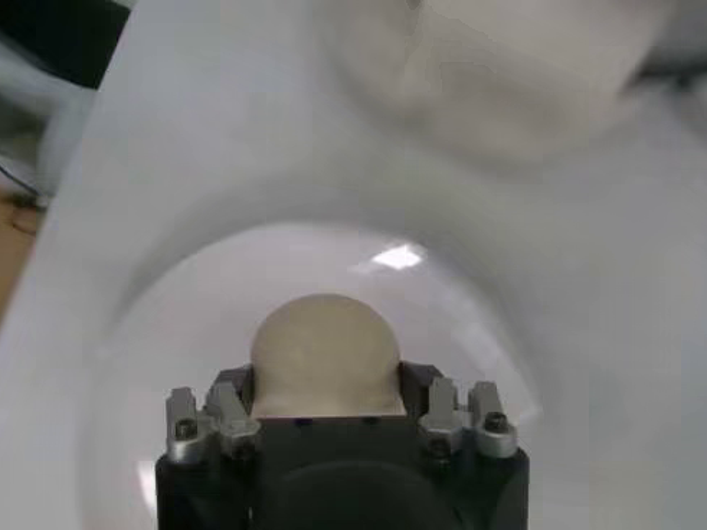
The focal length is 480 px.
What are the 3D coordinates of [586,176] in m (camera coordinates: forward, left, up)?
(0.394, -0.185, 0.070)

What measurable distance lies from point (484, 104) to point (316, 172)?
156mm

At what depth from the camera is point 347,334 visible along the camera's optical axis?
22.9 cm

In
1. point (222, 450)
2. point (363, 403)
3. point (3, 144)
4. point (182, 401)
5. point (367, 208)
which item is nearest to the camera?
point (222, 450)

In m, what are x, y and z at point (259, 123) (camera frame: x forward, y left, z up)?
(0.361, 0.072, 0.109)

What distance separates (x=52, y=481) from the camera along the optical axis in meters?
0.312

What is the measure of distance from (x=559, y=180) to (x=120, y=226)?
0.341m

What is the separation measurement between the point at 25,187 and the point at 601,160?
93.5 centimetres

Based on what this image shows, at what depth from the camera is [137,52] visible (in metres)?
0.353

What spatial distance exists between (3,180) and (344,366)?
0.943m

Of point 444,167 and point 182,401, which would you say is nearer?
point 182,401

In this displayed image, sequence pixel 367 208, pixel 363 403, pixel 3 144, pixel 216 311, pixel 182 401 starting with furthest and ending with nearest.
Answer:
1. pixel 3 144
2. pixel 367 208
3. pixel 216 311
4. pixel 363 403
5. pixel 182 401

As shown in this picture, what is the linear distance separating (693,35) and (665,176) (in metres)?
0.207

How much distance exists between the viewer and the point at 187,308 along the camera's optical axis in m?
0.320

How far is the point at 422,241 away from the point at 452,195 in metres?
0.044

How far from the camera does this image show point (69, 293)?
32.8 cm

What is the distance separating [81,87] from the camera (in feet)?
2.762

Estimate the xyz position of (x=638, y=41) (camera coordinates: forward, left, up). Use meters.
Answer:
(0.180, -0.102, 0.081)

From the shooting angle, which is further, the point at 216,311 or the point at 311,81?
the point at 311,81

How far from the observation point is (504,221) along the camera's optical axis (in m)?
0.380

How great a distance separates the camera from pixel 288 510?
11.8 centimetres

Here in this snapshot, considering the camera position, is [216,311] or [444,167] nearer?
[216,311]

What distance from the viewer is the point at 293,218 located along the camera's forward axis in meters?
0.357
